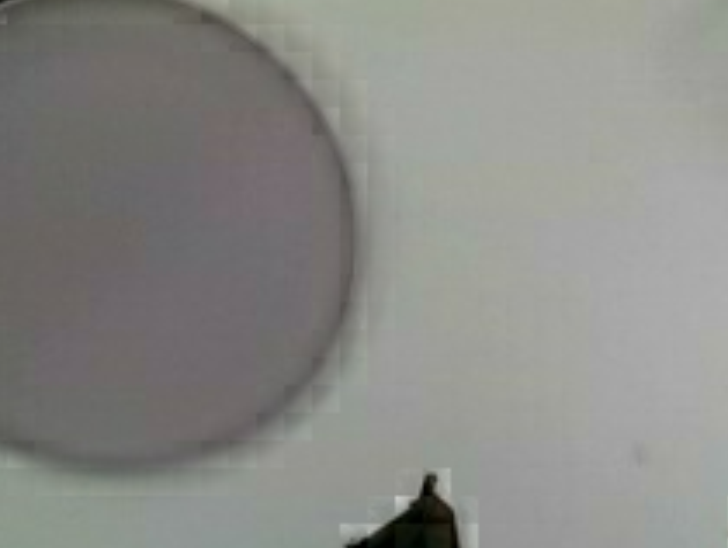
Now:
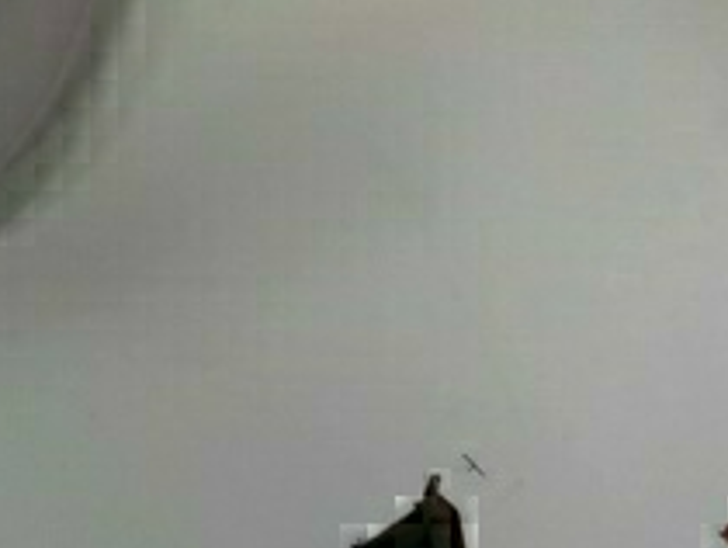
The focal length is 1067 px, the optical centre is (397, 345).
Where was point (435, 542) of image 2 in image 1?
on the gripper
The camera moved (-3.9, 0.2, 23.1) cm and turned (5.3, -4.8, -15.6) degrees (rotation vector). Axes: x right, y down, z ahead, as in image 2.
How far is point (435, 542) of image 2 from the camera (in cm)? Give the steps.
Match in image 1: it moves with the camera, so can't triangulate
Depth by eye: about 14.1 cm
